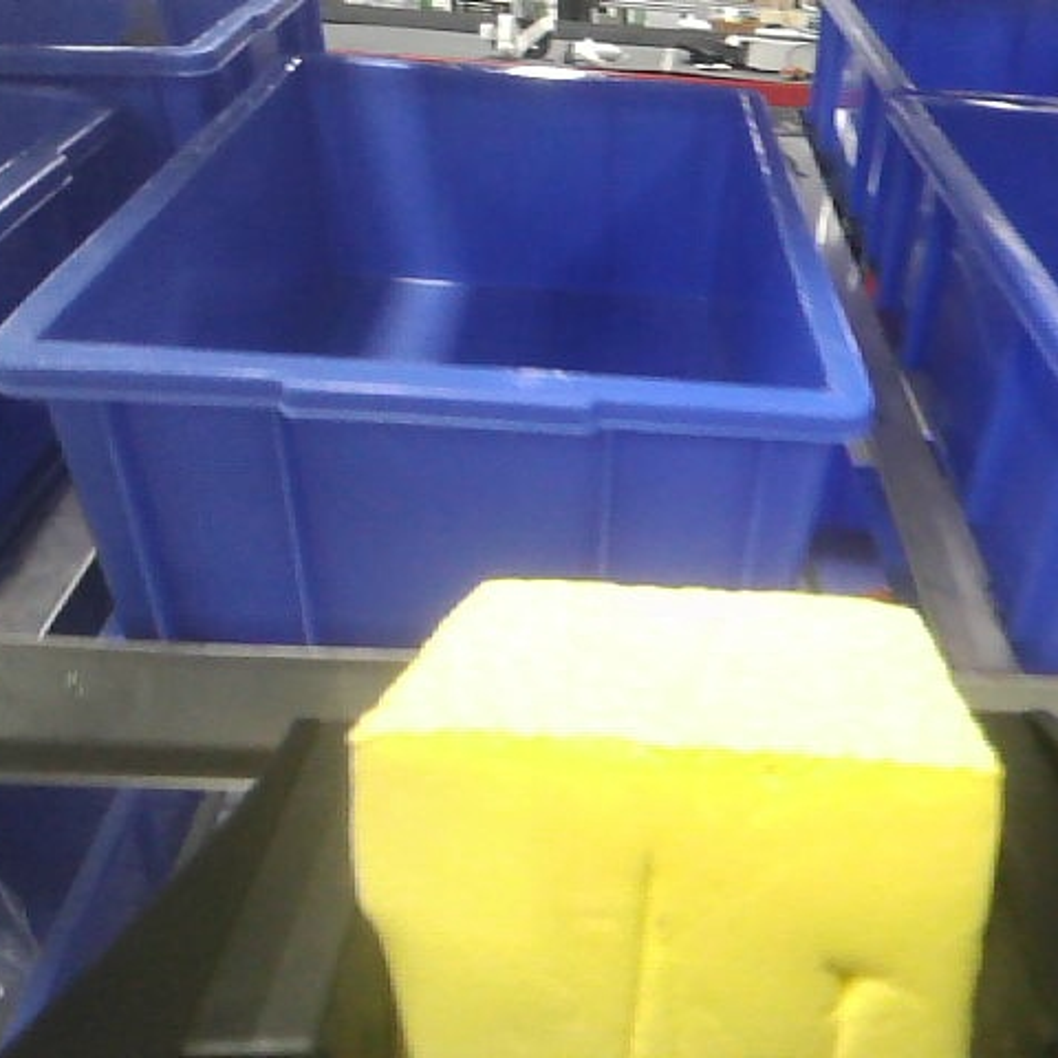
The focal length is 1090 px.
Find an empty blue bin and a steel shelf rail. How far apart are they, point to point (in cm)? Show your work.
Empty blue bin: pixel (433, 386), depth ≈ 43.7 cm
Steel shelf rail: pixel (100, 706), depth ≈ 52.4 cm
Gap across the image ≈ 22.8 cm
Depth gap = 52.4 − 43.7 = 8.7 cm
Total distance = √(gap across the image² + depth gap²) = √(22.8² + 8.7²) = 24.4 cm
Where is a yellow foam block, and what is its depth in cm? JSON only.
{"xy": [673, 847], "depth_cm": 8.1}
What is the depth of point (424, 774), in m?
0.080
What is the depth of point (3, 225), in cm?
54.7
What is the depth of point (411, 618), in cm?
52.6
